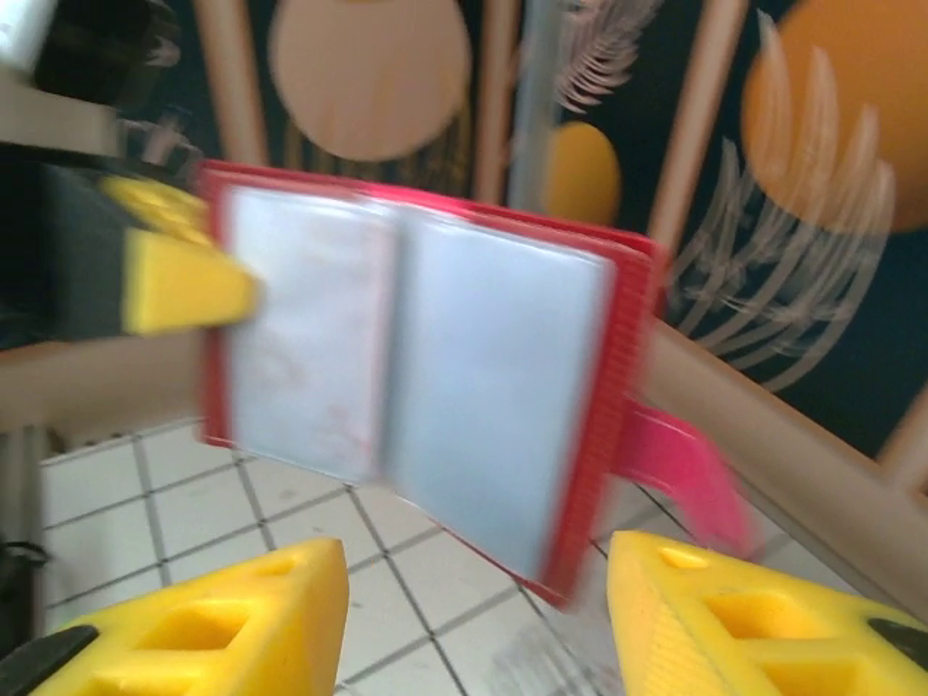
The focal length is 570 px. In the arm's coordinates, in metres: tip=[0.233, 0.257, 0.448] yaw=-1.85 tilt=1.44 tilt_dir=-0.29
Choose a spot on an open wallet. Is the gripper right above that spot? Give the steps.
Open wallet: at (422, 377)
Where the gripper would land: below the picture
Offset right in the picture ≈ -0.013 m
Offset up in the picture ≈ 0.086 m
Picture right, in the arm's axes = (cos(yaw), sin(yaw)) = (cos(-1.85), sin(-1.85)) = (-0.276, -0.961)
Picture up, in the arm's axes = (-sin(yaw), cos(yaw)) = (0.961, -0.276)
Move = offset right × picture right + offset up × picture up = -0.013 × (-0.276, -0.961) + 0.086 × (0.961, -0.276) = (0.086, -0.011) m
Goal = tip + move = (0.233, 0.257) + (0.086, -0.011) = (0.319, 0.246) m
Length of the move = √(0.086² + (-0.011)²) = 0.087 m
Lined up (within 0.02 m)? 0.087 ≥ 0.02, so no
